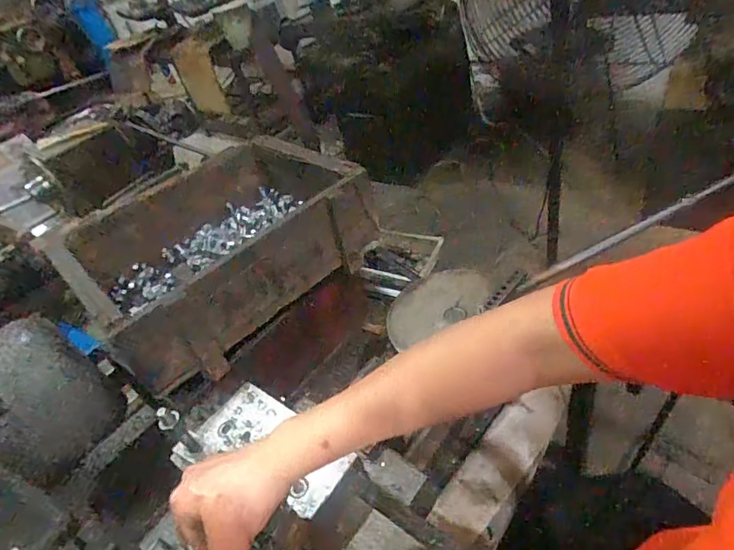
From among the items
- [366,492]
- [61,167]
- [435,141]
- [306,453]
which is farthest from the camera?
[61,167]

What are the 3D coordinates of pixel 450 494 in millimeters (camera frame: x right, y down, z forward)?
(106, 275, 586)

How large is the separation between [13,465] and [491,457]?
1.860 feet

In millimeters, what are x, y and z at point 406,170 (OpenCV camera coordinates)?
(77, -204, 909)

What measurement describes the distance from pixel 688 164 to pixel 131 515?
3.376 ft

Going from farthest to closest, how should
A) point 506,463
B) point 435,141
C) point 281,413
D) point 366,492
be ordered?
1. point 435,141
2. point 506,463
3. point 281,413
4. point 366,492

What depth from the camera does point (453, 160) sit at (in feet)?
2.878

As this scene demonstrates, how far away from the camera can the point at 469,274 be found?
2.340 feet

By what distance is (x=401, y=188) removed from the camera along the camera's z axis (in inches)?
37.38

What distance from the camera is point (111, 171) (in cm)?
120.1

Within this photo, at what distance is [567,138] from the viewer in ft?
2.685

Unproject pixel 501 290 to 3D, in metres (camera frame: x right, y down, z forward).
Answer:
(0.194, 0.022, 0.665)

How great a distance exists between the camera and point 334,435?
0.360 m

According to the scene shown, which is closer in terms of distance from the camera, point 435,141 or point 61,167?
point 435,141

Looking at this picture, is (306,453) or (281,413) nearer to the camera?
(306,453)

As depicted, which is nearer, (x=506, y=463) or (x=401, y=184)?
(x=506, y=463)

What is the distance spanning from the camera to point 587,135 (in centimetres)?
79.1

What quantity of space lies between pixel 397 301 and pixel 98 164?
90.0 cm

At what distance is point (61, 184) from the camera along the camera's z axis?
3.886 ft

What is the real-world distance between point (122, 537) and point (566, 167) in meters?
0.901

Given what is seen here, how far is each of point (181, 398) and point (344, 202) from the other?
1.149 ft

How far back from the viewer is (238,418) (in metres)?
0.538

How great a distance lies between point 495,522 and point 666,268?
43.1 cm
